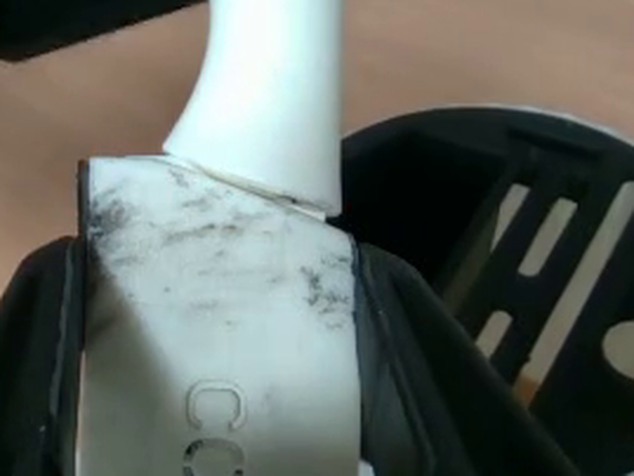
Input: Given 20cm, is the blade near (218, 335) nearer the camera than that? (yes/no)
Output: Yes
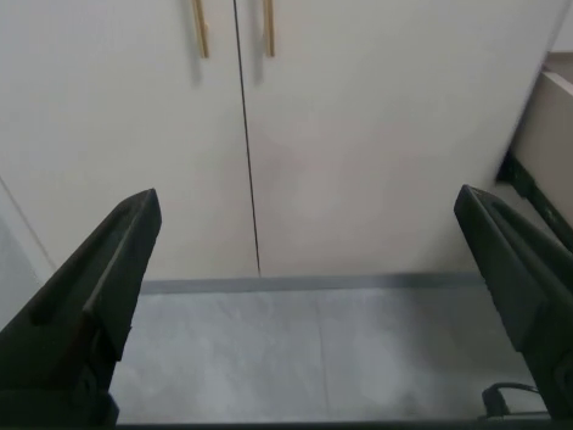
Input: Given 80cm, is the cabinet doors near (381, 117) nearer the camera than that? (yes/no)
Output: Yes
